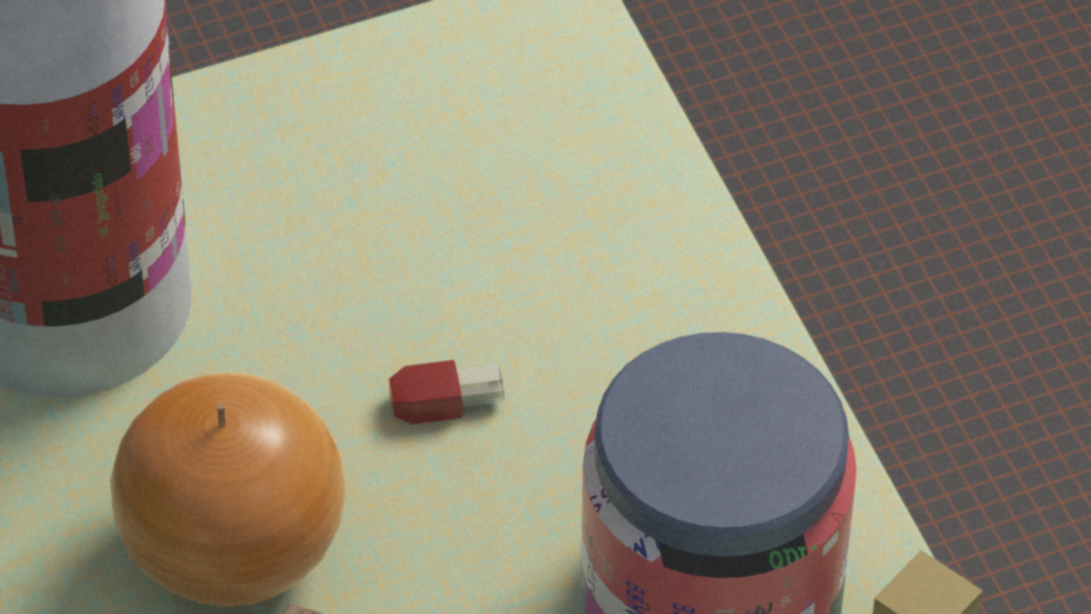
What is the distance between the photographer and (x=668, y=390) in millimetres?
1365

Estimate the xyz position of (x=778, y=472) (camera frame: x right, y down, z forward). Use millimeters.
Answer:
(74, 52, 1345)

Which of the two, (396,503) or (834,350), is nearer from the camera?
(396,503)

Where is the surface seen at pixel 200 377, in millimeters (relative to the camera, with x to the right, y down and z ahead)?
(-114, 23, 1412)

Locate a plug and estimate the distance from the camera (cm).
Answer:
(442, 390), 146.8 cm

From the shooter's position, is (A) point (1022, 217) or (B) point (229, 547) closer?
(B) point (229, 547)

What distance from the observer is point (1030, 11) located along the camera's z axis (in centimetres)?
282.6

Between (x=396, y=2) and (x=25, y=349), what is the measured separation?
4.538ft

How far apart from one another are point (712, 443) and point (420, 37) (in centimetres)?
29.3

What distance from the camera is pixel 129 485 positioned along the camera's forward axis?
1.39 m

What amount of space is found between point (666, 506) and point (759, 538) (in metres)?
0.03

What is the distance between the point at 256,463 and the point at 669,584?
141 mm

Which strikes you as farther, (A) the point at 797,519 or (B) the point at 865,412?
(B) the point at 865,412

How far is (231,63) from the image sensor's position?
1.58 meters

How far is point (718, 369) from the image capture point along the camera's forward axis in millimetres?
1370

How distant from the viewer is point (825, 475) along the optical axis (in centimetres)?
134.5

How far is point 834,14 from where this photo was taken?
111.12 inches

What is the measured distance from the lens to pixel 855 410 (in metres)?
2.62
